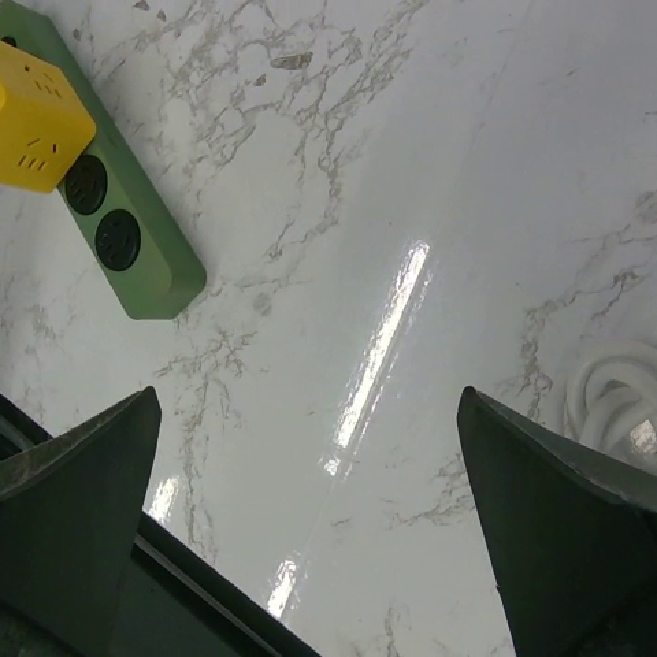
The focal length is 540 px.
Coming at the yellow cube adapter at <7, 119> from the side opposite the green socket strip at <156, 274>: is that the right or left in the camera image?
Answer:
left
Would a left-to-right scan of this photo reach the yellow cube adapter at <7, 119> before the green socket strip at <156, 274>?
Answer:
yes
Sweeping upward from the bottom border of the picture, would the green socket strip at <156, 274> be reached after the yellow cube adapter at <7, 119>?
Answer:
no
